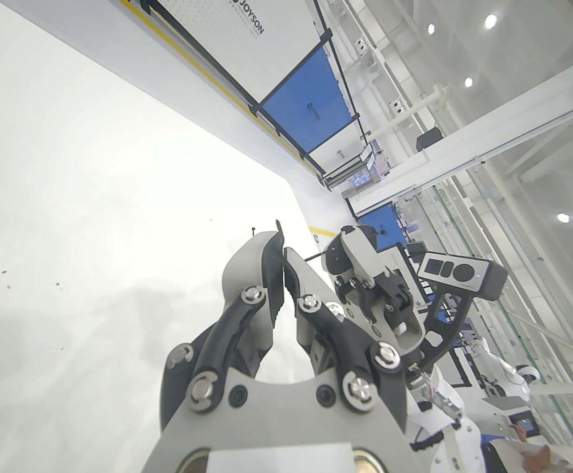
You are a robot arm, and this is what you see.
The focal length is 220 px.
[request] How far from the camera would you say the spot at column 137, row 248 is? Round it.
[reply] About 9 inches.
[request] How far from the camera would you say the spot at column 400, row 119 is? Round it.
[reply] About 148 inches.
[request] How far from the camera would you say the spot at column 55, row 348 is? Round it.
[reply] About 6 inches.
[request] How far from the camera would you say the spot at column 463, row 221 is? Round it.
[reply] About 157 inches.
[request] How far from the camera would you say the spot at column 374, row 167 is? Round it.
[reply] About 138 inches.
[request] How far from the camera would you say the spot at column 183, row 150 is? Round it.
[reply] About 14 inches.
